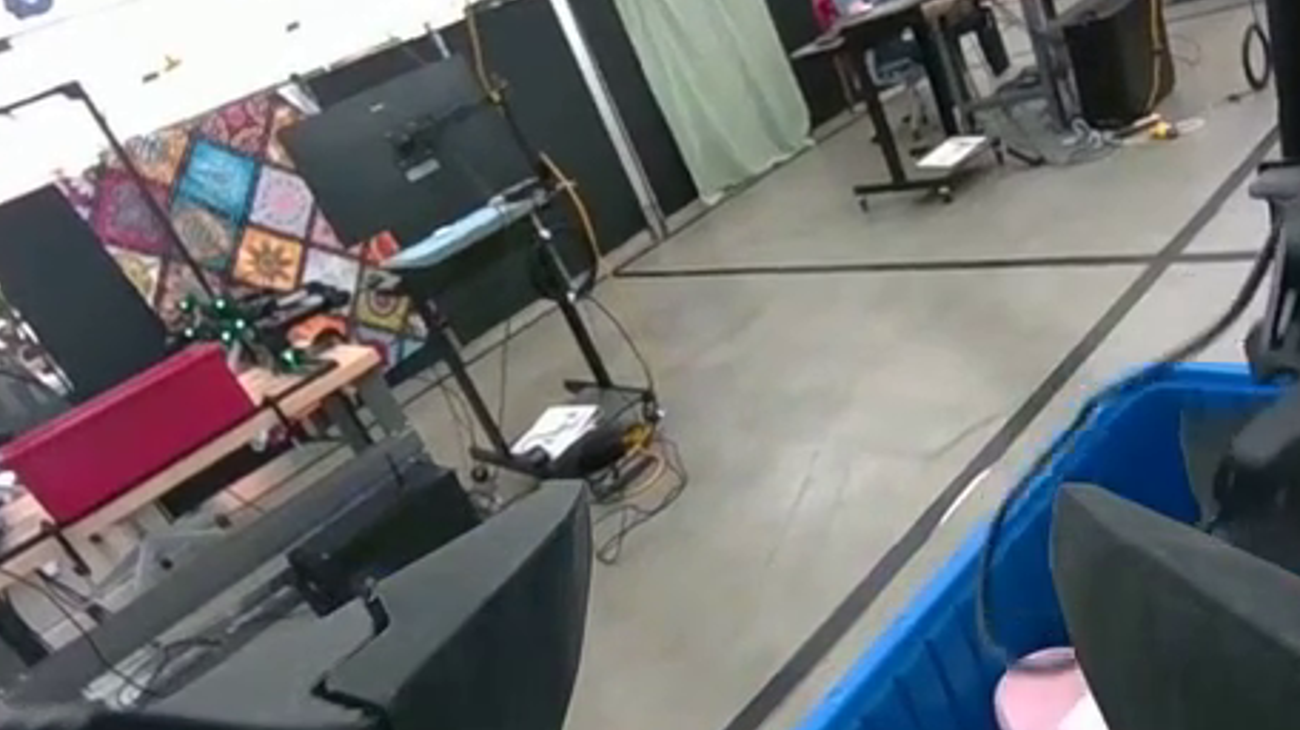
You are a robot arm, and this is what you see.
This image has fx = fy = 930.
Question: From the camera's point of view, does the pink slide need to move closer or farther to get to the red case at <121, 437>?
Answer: farther

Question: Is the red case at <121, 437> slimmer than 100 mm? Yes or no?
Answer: no

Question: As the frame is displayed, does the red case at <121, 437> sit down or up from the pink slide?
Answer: up

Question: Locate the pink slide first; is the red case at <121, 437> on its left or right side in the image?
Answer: left

